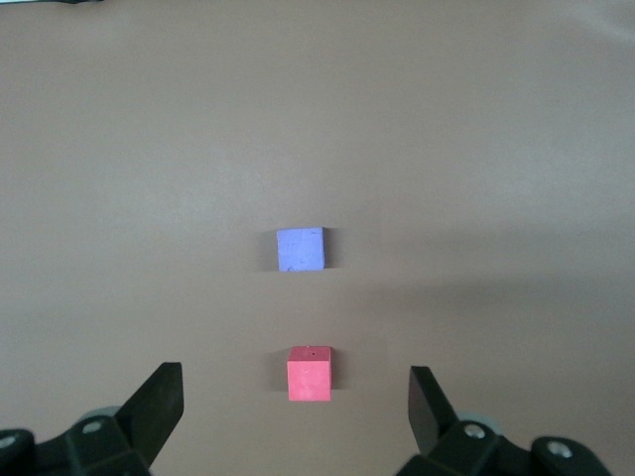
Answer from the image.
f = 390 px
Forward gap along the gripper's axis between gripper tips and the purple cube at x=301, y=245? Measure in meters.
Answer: 0.366 meters
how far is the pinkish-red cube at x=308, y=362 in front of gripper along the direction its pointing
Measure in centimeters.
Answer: 36.7 centimeters
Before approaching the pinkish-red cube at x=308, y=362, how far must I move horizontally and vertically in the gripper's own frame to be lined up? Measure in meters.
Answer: left: 0.008 meters and down: 0.140 meters
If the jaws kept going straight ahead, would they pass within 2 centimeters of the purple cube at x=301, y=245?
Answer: no
